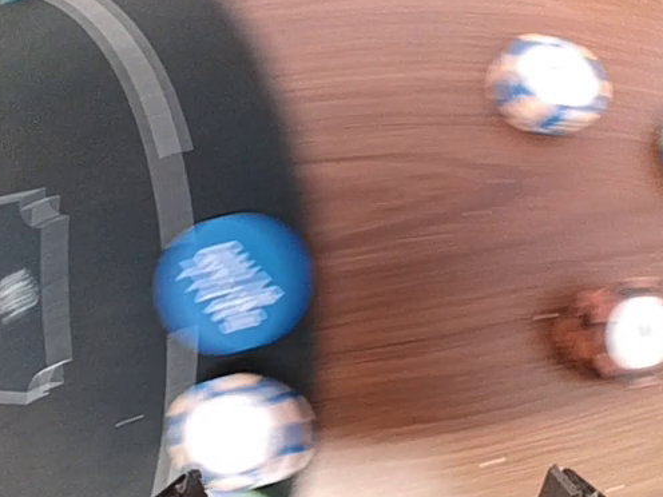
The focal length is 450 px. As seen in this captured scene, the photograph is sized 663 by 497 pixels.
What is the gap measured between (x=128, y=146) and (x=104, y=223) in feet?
0.106

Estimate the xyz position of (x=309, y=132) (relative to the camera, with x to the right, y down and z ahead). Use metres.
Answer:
(-0.009, -0.044, 0.170)

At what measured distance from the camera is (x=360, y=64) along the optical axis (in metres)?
0.174

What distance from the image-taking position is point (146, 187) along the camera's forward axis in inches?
6.52

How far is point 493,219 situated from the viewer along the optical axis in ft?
0.539

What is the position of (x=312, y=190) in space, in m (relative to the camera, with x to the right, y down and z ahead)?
(-0.007, -0.021, 0.167)

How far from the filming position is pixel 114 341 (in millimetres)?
157

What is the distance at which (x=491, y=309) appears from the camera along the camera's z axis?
15.9cm

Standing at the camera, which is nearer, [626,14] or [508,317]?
[508,317]

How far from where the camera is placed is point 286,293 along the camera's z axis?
0.508 ft

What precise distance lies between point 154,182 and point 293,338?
0.080 metres

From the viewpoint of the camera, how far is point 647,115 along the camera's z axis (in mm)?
171

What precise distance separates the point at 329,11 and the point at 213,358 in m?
0.149

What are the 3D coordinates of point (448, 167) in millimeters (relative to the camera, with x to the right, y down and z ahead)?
(44, -31, 167)

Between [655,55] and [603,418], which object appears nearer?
[603,418]

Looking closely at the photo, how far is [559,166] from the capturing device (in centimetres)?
16.7

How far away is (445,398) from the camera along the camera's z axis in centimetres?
15.5

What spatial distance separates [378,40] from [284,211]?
8.3cm

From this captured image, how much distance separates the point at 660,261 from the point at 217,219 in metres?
0.184

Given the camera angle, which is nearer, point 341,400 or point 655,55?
point 341,400
